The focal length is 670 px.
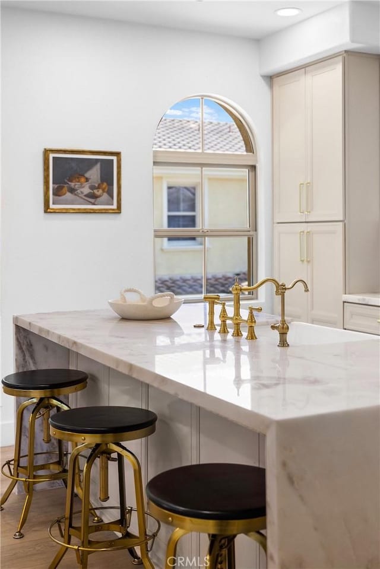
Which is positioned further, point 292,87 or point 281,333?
point 292,87

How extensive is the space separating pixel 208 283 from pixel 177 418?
118 inches

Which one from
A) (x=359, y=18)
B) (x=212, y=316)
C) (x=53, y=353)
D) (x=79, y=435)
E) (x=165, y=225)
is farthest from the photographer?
(x=165, y=225)

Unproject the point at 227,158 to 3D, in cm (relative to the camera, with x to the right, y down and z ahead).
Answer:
(29, -98, 525)

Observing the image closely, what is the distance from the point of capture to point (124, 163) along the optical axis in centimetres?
477

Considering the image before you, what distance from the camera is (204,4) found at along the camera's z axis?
14.4 feet

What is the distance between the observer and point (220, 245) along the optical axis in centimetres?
532

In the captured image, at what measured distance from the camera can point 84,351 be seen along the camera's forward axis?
2.51 meters

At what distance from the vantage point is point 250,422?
1.49m

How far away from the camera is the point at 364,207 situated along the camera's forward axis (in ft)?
15.3

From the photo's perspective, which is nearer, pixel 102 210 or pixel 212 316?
pixel 212 316

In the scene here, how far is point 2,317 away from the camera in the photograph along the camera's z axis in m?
4.39

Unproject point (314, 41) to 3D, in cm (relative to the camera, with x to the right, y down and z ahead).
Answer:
(85, -166, 461)

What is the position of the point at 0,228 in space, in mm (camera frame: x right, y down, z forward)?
(-1227, -366, 4375)

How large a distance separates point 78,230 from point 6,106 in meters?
0.93

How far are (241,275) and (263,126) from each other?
118cm

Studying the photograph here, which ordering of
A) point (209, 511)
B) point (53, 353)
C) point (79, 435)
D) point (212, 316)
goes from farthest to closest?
point (53, 353)
point (212, 316)
point (79, 435)
point (209, 511)

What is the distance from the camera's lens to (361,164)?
15.2ft

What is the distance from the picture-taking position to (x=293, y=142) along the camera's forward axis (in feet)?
16.5

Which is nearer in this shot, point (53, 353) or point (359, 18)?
point (53, 353)

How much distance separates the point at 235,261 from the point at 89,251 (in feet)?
4.17

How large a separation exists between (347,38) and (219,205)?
5.16ft

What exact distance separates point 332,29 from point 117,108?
154 centimetres
